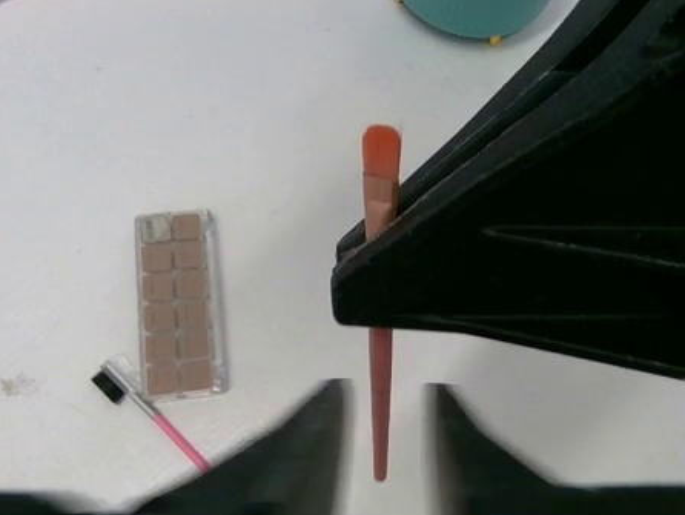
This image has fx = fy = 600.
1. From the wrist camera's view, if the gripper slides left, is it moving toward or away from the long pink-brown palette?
toward
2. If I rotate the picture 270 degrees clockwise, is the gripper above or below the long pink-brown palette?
above
